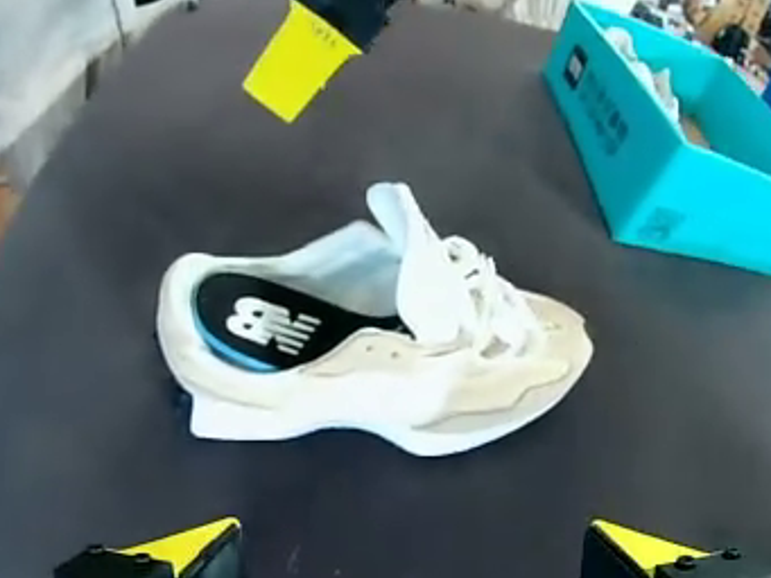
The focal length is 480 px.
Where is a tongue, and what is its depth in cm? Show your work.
Pixel: (432, 296)
Edges: (393, 183), (446, 341)
Span in the image = sqrt((446 - 393)^2 + (341 - 183)^2) = 167 px
Physical span: about 8.7 cm
Depth = focal length * physical span / span in the image = 480 * 8.7 / 167 = 25.0 cm
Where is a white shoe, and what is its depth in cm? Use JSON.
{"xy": [387, 333], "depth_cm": 23.3}
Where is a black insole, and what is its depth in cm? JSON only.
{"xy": [256, 321], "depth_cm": 25.0}
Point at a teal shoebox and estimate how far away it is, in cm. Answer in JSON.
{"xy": [742, 202], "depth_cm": 38.6}
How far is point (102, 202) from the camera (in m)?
0.380
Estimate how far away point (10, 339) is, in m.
0.299
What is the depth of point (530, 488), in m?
0.321
